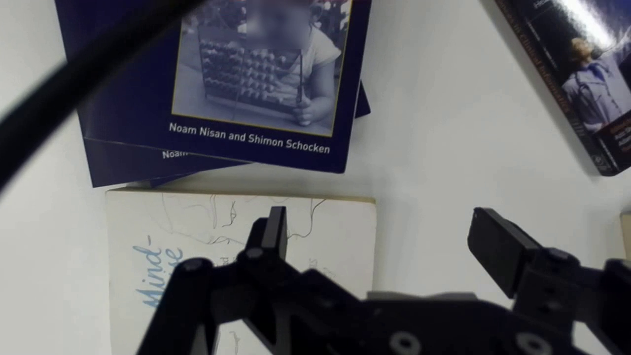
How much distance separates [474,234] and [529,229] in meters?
0.203

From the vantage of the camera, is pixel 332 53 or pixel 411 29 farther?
pixel 411 29

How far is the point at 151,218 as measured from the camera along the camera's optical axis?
29.4cm

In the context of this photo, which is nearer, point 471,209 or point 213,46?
point 213,46

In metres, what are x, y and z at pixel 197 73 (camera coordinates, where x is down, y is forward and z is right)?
(-0.077, 0.252, -0.084)

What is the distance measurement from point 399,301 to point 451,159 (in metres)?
0.249

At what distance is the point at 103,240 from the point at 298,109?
22.3 cm

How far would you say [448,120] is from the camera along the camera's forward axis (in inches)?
12.03

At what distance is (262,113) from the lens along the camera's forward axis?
0.253m

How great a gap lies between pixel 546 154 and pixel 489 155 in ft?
0.169

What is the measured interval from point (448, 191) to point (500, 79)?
11.0 centimetres

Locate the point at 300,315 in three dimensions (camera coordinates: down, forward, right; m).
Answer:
(0.035, 0.086, -0.003)

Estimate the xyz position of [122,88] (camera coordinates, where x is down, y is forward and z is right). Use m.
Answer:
(-0.067, 0.254, -0.142)

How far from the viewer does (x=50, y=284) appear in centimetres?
31.9

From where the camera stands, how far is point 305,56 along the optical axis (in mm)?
249

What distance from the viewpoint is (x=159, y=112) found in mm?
255

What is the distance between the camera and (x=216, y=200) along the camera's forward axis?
0.953 feet

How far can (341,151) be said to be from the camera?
256 mm

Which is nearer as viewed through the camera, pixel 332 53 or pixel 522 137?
pixel 332 53

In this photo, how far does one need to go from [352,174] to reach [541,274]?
216 millimetres

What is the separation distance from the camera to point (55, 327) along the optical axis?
1.060 ft
